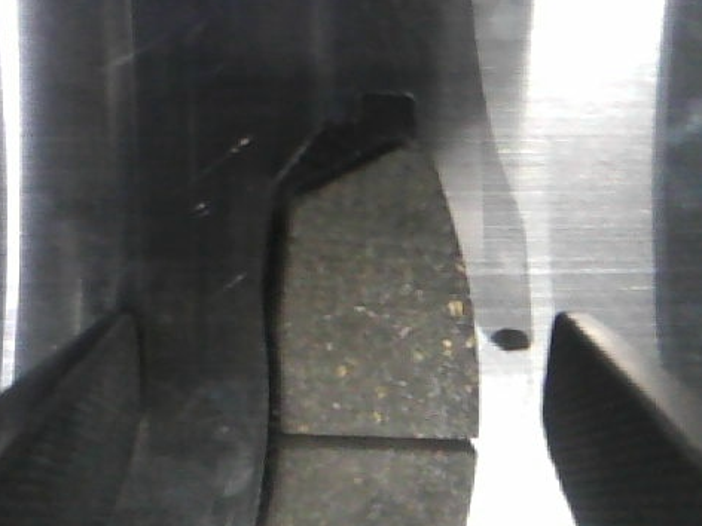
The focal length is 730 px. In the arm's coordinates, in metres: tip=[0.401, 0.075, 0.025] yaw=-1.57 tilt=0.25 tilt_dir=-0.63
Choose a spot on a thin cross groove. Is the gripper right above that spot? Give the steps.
Thin cross groove: at (375, 442)
Spot straight below the gripper: (334, 350)
Gap right in the image ≈ 0.008 m
Gap up in the image ≈ -0.017 m
Image right, in the arm's axes = (cos(yaw), sin(yaw)) = (cos(-1.57), sin(-1.57)) = (0.001, -1.000)
Image up, in the arm's axes = (-sin(yaw), cos(yaw)) = (1.000, 0.001)
Move = gap right · image right + gap up · image up = 0.008 · (0.001, -1.000) + (-0.017) · (1.000, 0.001) = (-0.017, -0.008) m
Target = tip + move = (0.401, 0.075) + (-0.017, -0.008) = (0.384, 0.067) m
Length of the move = √((-0.017)² + (-0.008)²) = 0.019 m
Lined up (within 0.02 m)? 0.019 < 0.02, so yes
